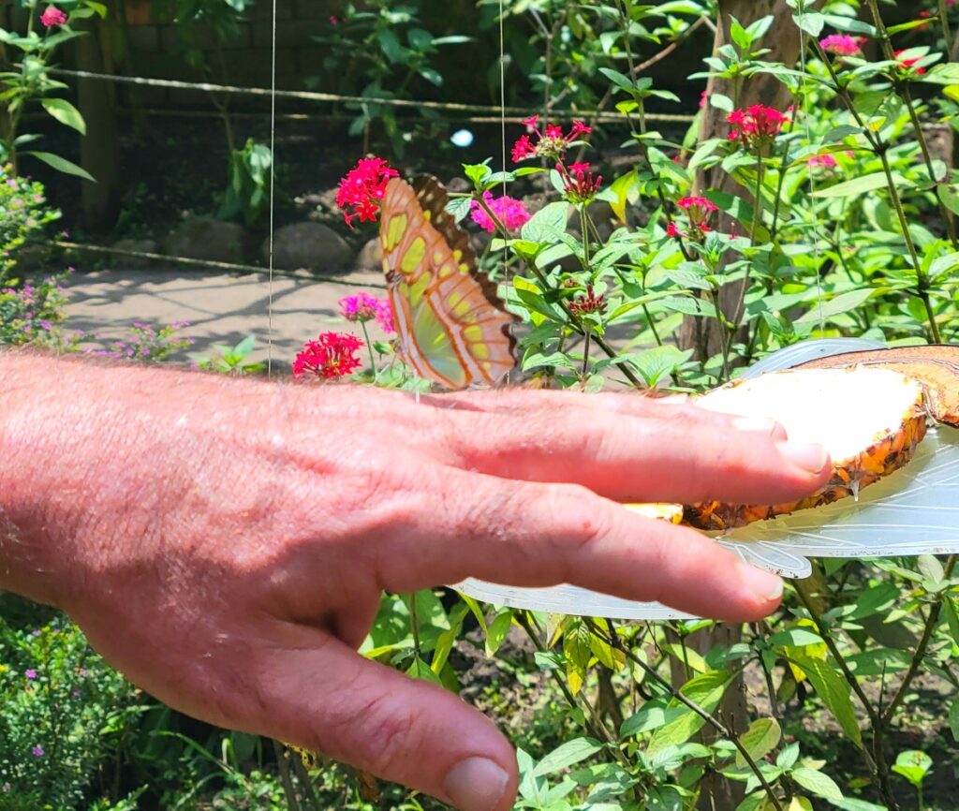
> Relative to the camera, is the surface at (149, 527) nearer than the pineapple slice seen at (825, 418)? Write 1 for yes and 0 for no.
1
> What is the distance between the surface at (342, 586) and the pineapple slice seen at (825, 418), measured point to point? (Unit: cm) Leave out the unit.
19.4
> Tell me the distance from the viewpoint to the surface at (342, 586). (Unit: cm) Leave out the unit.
49.9
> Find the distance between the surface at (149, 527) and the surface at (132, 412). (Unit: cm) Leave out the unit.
4.1
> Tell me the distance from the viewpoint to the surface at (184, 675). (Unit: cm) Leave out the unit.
50.1
